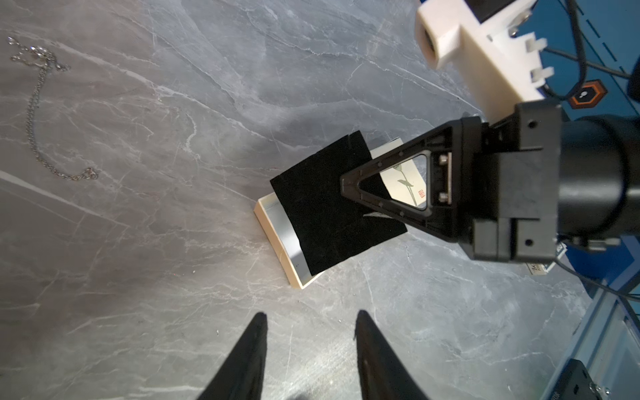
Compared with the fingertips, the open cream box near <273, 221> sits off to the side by 1.4 in to the left.
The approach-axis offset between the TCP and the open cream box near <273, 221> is 4.4 in.
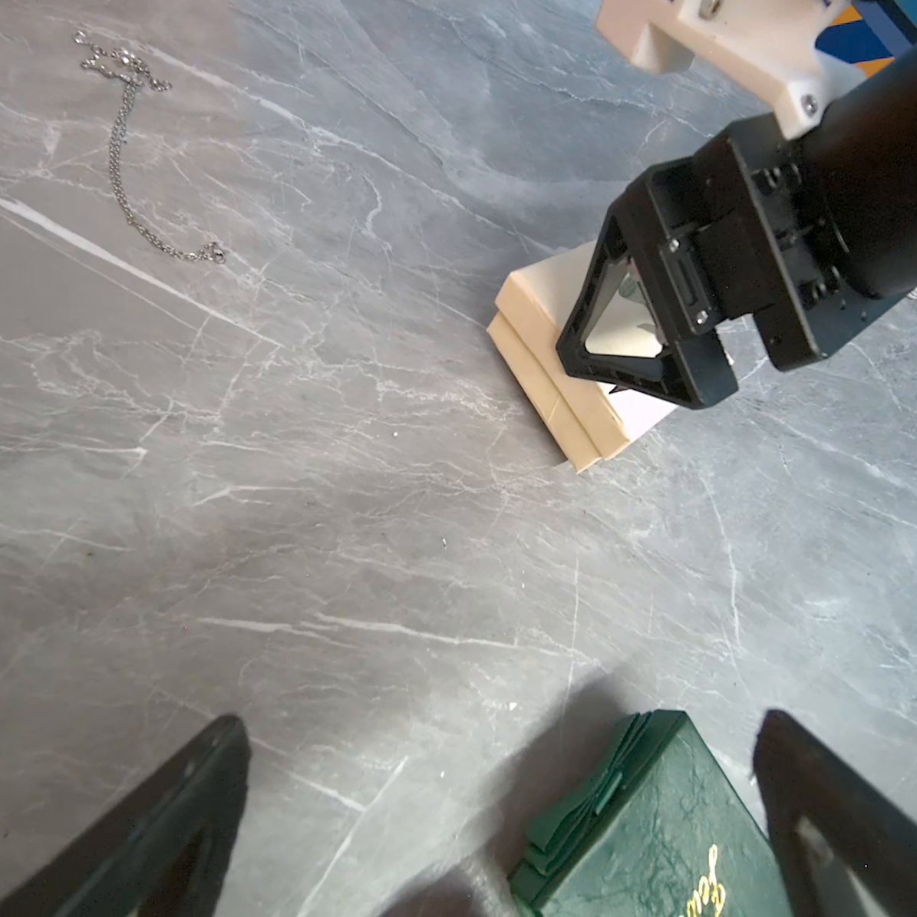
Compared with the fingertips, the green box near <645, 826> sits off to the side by 1.9 in to the right.
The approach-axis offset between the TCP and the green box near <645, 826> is 1.7 in.
